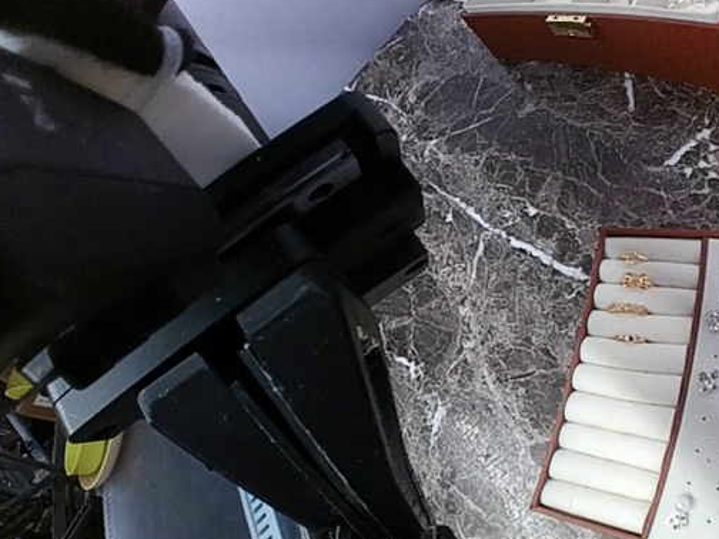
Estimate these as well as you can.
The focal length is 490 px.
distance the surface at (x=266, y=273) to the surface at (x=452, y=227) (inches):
11.3
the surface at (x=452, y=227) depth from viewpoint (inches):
14.2
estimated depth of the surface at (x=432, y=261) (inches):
14.2
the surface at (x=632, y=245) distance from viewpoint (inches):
9.1
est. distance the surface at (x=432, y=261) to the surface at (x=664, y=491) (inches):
9.1
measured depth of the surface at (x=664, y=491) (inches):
6.6
